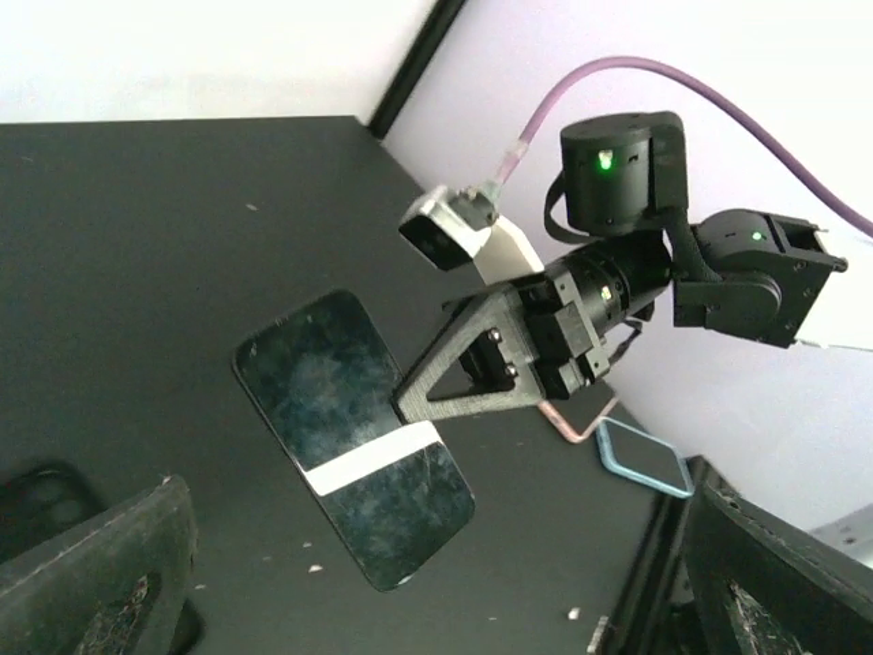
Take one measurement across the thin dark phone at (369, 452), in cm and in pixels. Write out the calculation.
Physical size ≈ 14.2 cm
Edge pixels: (285, 317), (433, 554)
Size in pixels = sqrt((433 - 285)^2 + (554 - 317)^2) = 279 px
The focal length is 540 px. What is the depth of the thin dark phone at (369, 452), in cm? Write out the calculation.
Depth = focal length * physical size / size in pixels = 540 * 14.2 / 279 = 27.5 cm
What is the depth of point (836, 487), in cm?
71.7
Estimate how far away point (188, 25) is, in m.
0.531
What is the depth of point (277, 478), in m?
0.416
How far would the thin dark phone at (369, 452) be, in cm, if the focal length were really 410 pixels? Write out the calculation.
Depth = focal length * physical size / size in pixels = 410 * 14.2 / 279 = 20.9 cm
